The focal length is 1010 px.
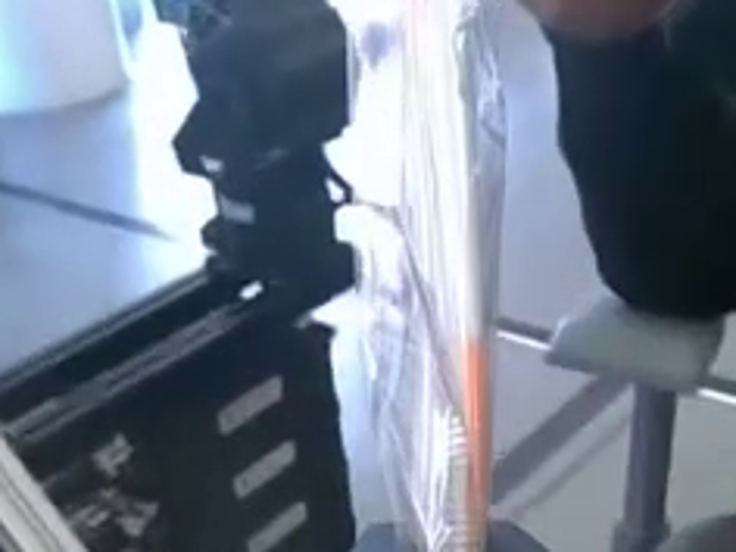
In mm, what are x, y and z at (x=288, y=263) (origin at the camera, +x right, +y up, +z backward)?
(-44, 6, -561)

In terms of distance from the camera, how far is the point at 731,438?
5.907ft

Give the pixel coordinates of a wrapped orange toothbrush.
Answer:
(431, 213)

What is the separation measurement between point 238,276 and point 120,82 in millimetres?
4245

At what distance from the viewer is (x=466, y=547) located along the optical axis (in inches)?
3.55

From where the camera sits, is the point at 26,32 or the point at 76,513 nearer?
the point at 76,513

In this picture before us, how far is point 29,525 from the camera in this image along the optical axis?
14.47 inches

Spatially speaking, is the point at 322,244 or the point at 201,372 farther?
the point at 322,244

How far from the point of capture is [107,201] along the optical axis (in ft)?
10.888

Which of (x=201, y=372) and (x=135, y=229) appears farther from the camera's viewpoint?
(x=135, y=229)

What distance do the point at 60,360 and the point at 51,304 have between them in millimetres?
2283

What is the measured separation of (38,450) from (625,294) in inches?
15.39

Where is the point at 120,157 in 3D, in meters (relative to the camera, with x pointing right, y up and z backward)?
(-0.895, 0.420, -3.700)

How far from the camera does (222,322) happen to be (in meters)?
0.535

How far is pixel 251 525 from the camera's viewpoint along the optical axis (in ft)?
1.774

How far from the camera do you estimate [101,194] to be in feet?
11.097

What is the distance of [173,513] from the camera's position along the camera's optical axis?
19.97 inches

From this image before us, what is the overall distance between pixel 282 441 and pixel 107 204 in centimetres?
287.0
